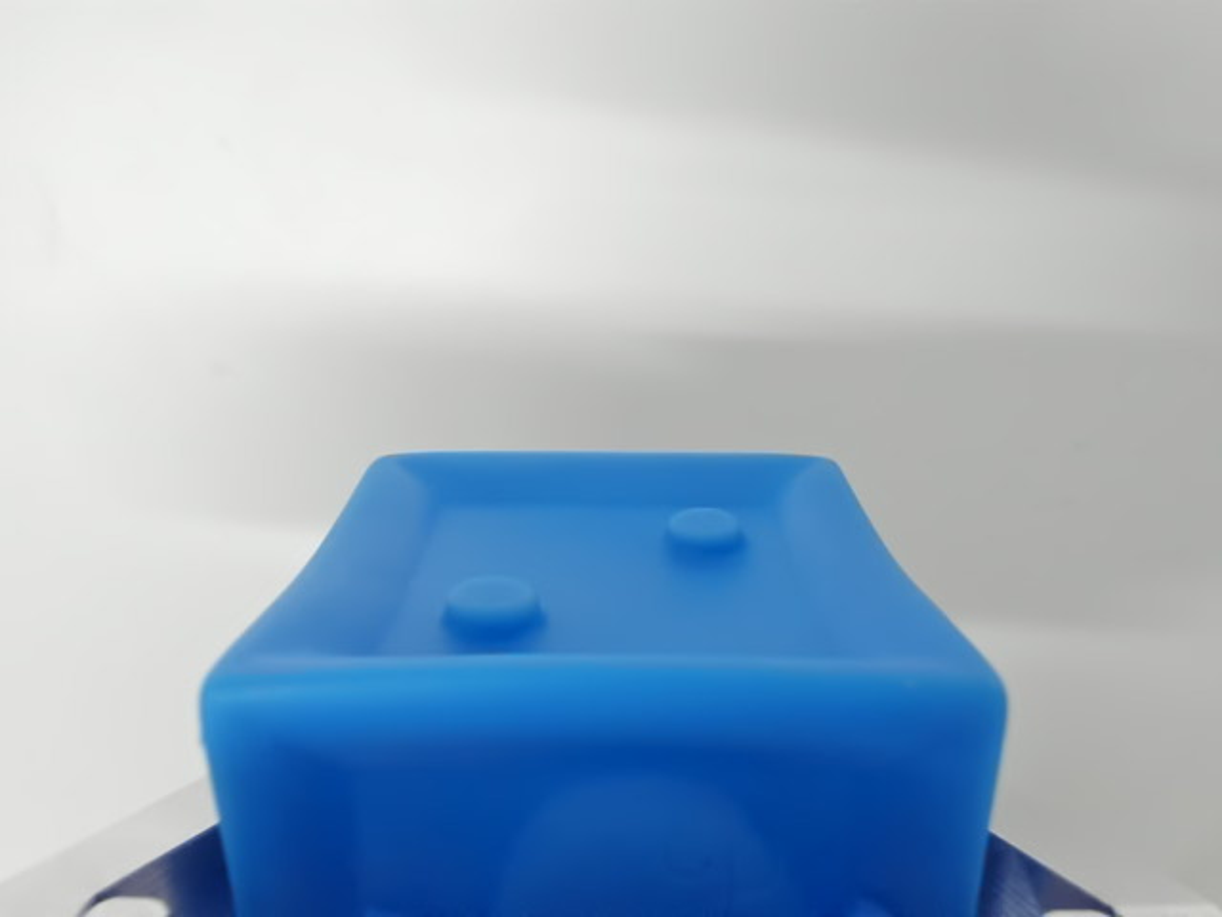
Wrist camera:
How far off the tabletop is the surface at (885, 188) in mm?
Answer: 0
